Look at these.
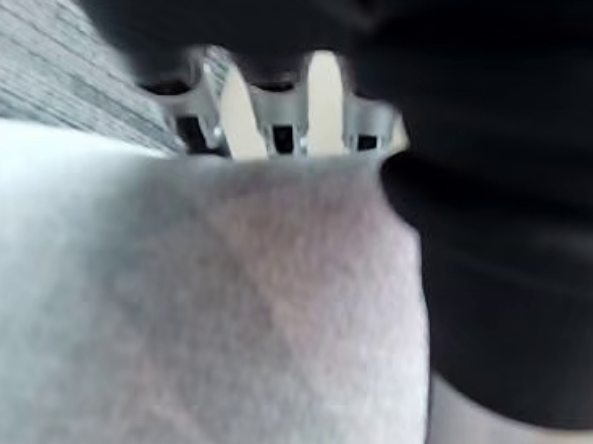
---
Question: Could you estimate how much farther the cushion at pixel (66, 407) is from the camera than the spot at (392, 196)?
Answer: roughly 1.9 inches

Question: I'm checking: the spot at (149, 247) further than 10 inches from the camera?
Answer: no

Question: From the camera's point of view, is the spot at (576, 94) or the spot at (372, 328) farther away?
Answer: the spot at (372, 328)

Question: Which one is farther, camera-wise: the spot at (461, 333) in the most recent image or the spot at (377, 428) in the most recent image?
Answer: the spot at (377, 428) in the most recent image

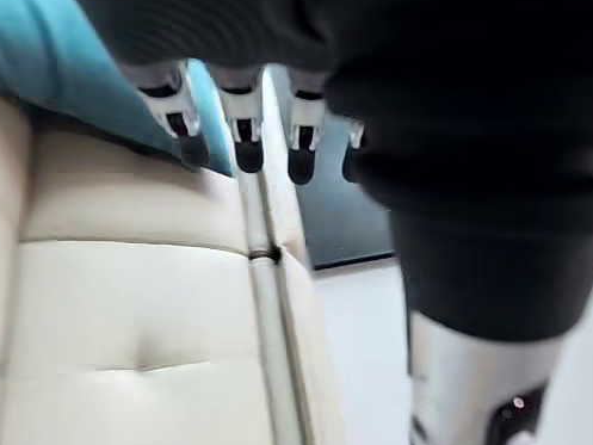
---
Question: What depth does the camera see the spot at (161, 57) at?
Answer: roughly 3.8 inches

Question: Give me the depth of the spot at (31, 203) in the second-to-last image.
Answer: roughly 4.9 inches

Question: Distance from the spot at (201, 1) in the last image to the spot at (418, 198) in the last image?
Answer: roughly 2.2 inches

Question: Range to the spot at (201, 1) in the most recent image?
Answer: roughly 2.8 inches

